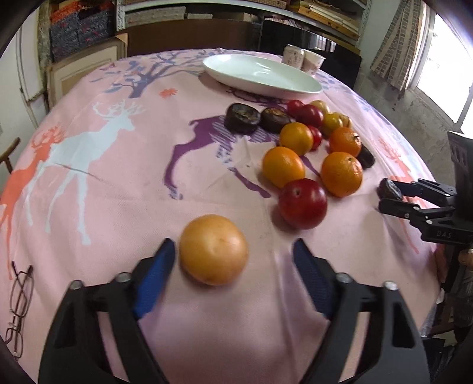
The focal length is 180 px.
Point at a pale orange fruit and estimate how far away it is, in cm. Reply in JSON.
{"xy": [213, 250], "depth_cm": 9.6}
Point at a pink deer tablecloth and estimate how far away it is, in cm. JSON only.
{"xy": [118, 192], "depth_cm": 13.5}
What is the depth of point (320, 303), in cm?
6.9
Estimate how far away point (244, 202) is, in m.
0.151
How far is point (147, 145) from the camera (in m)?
0.175
